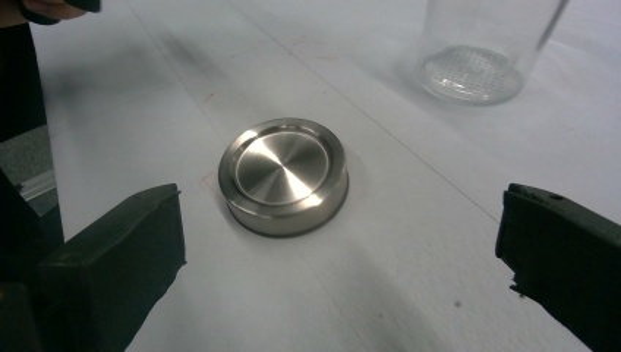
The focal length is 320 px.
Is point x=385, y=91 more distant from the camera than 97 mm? yep
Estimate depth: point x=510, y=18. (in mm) about 183 mm
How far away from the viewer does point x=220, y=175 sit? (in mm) about 178 mm
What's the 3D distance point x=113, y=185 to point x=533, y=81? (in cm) about 29.6 cm
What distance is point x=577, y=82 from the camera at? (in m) about 0.217 m
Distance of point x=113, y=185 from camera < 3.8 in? nope
